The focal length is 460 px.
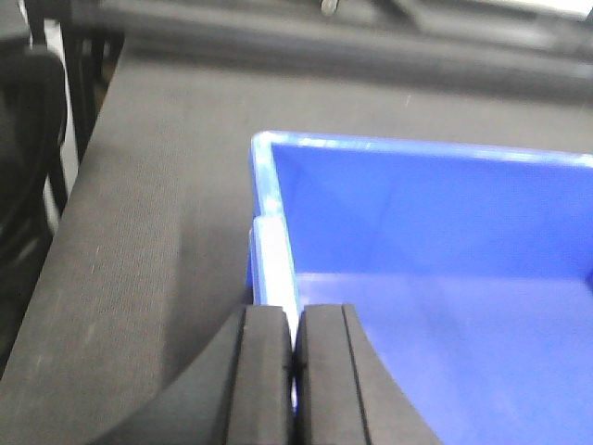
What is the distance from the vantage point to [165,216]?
557 millimetres

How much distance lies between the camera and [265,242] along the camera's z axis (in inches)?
11.40

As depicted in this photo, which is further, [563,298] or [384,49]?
[384,49]

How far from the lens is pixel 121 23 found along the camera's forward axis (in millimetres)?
855

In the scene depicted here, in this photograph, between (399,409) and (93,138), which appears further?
(93,138)

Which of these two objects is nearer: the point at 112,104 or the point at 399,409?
the point at 399,409

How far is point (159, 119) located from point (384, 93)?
469mm

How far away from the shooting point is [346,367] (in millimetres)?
87

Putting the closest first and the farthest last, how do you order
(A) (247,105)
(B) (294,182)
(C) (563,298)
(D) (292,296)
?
1. (D) (292,296)
2. (B) (294,182)
3. (C) (563,298)
4. (A) (247,105)

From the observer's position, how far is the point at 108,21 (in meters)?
0.849

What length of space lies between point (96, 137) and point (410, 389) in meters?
0.531

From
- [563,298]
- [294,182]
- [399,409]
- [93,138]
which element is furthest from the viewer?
[93,138]

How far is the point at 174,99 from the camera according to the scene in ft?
2.597

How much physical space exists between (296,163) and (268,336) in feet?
1.090

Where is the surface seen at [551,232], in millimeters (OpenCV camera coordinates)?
(292, 31, 505)

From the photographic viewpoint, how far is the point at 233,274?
498 millimetres

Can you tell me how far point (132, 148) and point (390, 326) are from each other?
43.0 cm

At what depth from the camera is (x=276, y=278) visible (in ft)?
0.862

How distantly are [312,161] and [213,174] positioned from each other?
0.827 ft

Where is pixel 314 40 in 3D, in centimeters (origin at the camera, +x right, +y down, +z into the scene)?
(6.1, -32.7, 92.3)

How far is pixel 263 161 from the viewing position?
377 millimetres

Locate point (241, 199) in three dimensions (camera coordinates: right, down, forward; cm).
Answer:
(-5.7, -0.5, 60.5)

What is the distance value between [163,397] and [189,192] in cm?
53.5
